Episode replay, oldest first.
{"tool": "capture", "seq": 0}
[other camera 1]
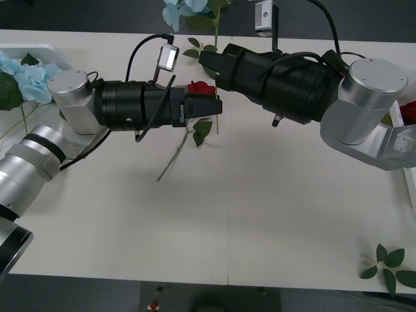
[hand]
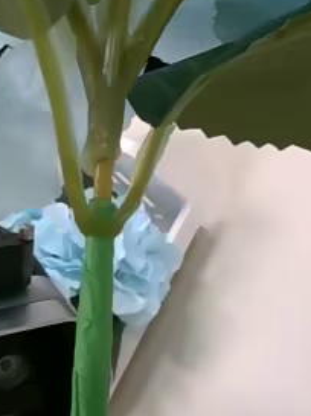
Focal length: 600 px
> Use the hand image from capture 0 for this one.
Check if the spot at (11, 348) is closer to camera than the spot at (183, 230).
Yes.
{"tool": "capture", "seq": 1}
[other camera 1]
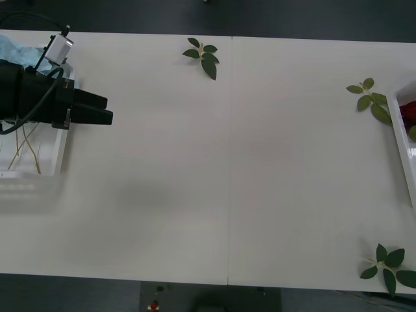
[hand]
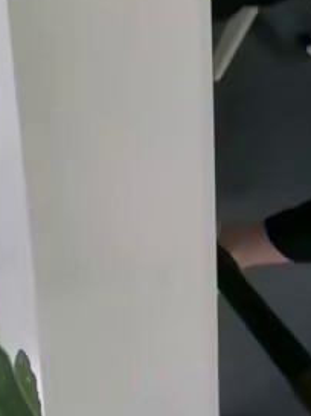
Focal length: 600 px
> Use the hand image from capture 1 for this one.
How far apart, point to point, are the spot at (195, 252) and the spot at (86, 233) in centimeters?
Around 7.4 cm.
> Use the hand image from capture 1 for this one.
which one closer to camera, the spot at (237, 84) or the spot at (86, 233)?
The spot at (86, 233).
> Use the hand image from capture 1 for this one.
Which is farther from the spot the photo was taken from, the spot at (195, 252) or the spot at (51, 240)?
The spot at (195, 252).
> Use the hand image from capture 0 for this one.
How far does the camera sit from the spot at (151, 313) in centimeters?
Around 54.9 cm.
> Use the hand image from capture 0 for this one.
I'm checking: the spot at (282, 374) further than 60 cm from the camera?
No.
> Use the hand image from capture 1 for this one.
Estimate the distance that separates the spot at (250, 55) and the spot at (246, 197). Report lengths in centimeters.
Around 32.5 cm.
